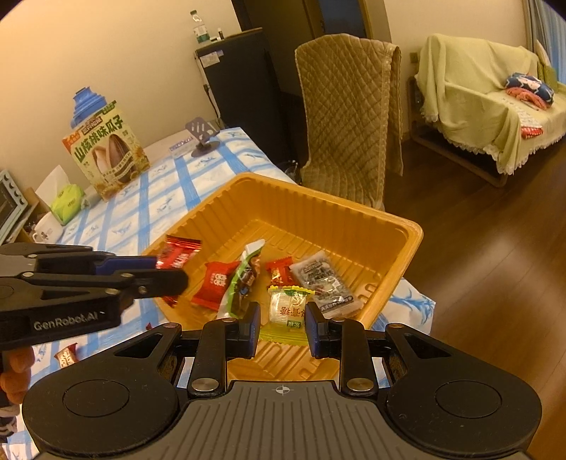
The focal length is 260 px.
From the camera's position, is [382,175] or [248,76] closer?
[382,175]

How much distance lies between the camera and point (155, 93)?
1.080m

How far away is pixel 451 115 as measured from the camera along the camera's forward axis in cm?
131.8

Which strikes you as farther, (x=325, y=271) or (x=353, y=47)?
(x=353, y=47)

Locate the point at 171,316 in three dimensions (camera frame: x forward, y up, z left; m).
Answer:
(0.227, -0.068, 0.104)

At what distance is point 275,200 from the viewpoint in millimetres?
348

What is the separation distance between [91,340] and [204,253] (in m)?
0.233

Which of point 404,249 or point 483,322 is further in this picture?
point 483,322

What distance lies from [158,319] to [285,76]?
3.414m

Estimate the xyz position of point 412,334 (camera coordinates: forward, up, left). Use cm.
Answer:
(7.9, -3.1, -4.5)

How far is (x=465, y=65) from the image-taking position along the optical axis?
47.64 inches

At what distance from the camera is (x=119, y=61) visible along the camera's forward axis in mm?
886

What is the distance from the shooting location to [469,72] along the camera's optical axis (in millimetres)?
1249

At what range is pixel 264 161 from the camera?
53.6 cm

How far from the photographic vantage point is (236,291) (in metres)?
0.270

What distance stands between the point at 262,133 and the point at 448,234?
1.041m

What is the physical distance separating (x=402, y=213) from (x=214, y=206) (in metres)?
1.246

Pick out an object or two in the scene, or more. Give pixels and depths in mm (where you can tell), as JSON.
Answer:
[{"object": "small red candy", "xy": [281, 276], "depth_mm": 286}, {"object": "red packet", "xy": [215, 285], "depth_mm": 296}, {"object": "long clear wrapper", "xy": [244, 278]}, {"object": "green candy", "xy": [286, 311], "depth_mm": 142}, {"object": "table", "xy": [166, 197], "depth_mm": 538}, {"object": "grey packet", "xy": [324, 281], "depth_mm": 264}]
